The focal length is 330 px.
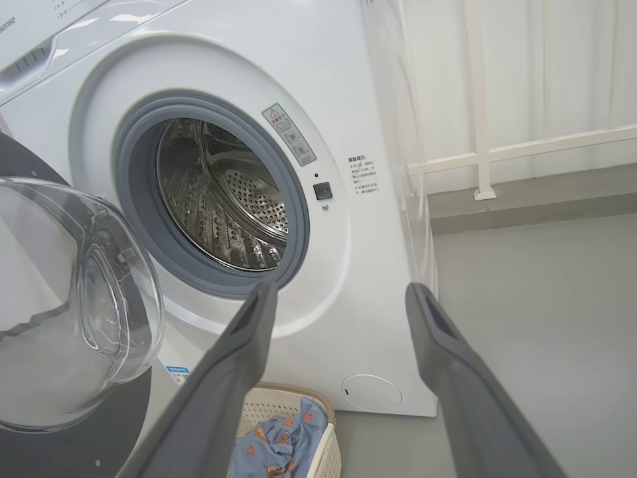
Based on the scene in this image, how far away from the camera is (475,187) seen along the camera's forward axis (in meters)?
1.17

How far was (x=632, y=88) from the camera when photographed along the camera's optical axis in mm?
896

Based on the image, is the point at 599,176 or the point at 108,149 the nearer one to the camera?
the point at 108,149

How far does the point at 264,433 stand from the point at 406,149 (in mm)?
497

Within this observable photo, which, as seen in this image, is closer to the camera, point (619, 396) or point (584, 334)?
point (619, 396)

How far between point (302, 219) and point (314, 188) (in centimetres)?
5.1

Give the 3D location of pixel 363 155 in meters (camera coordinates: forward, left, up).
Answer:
(0.370, -0.052, 0.095)

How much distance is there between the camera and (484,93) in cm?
98.0

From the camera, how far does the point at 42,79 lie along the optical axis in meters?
0.46

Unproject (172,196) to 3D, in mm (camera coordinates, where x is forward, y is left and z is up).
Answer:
(626, 278, 81)

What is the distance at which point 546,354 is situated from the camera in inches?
24.69

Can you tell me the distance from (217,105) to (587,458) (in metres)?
0.72

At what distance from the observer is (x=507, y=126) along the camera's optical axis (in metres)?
1.06

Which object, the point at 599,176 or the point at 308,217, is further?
the point at 599,176

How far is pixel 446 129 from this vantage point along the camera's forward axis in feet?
3.62

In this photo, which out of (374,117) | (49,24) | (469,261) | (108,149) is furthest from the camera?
(469,261)

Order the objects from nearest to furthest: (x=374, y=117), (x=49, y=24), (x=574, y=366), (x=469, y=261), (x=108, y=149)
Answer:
1. (x=374, y=117)
2. (x=49, y=24)
3. (x=108, y=149)
4. (x=574, y=366)
5. (x=469, y=261)

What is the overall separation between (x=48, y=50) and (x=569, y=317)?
1047 mm

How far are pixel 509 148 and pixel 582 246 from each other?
375 mm

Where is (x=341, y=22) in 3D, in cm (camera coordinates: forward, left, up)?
(31.3, -2.2, 21.1)

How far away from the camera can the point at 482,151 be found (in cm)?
105.6

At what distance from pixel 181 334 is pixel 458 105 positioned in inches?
41.21

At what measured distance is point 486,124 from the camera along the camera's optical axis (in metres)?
1.01
